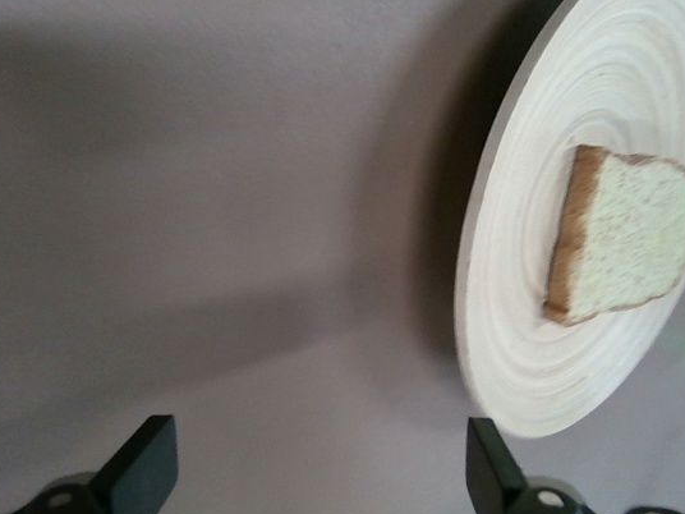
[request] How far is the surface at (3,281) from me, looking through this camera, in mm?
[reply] 150 millimeters.
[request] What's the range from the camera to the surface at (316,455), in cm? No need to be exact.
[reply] 26 centimeters.
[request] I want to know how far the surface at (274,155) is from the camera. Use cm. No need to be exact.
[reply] 19 centimeters.
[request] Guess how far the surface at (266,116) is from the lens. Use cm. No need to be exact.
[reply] 19 centimeters.
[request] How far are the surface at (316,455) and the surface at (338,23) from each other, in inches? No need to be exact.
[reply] 8 inches.
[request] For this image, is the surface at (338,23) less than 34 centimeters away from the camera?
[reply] Yes.
